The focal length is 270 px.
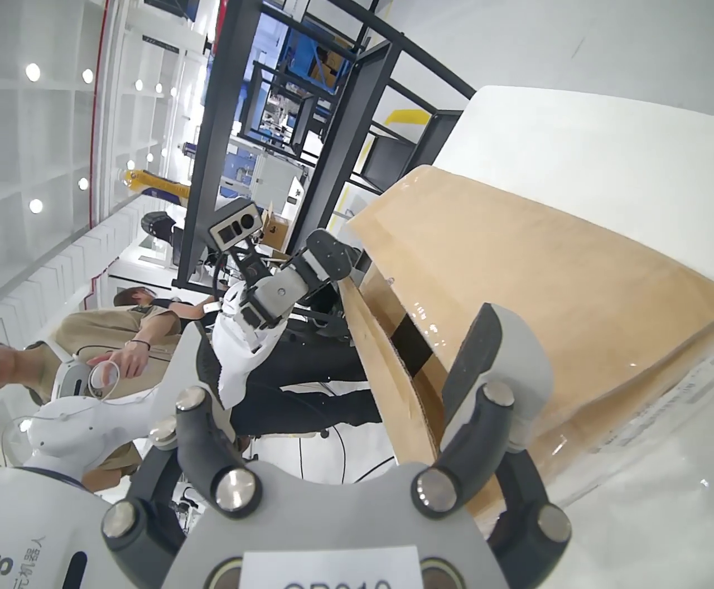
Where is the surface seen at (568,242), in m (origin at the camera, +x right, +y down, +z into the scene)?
(0.131, -0.030, 0.157)

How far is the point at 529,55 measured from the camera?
44.39 inches

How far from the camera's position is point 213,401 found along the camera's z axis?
0.079 meters

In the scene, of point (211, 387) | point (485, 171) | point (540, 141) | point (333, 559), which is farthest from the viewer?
point (485, 171)

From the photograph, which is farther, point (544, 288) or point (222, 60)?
point (222, 60)

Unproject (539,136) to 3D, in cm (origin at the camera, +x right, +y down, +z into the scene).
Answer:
(26.9, -22.1, 36.3)

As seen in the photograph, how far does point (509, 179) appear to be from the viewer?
397mm

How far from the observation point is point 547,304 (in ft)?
0.490

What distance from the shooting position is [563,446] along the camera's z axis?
5.38 inches

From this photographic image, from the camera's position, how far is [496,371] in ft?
0.248

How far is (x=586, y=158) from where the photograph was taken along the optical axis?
0.984ft

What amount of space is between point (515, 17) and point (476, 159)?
5.134ft

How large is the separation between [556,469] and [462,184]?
0.227 meters

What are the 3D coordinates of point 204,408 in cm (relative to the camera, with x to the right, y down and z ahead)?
(-4.0, 3.2, 7.4)

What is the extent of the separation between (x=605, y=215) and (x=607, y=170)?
0.054 meters

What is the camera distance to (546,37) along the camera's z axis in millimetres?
1066

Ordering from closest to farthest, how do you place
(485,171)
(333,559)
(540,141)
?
(333,559) < (540,141) < (485,171)

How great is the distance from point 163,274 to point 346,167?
4811mm

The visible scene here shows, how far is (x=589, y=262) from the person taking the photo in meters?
0.143

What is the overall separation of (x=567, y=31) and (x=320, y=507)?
171.9 cm

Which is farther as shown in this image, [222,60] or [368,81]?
[368,81]

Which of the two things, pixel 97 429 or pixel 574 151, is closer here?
pixel 574 151

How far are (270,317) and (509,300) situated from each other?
225mm
